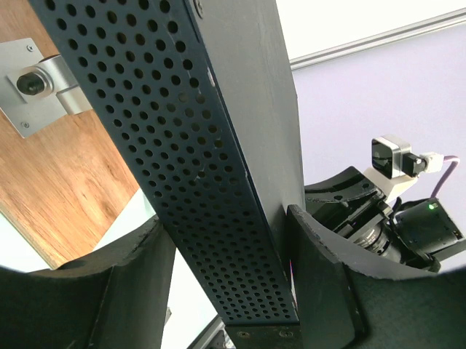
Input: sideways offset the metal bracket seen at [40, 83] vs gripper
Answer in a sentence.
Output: I'd say 8.5 in left.
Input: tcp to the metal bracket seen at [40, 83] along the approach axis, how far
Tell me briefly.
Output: Around 7.9 in to go.
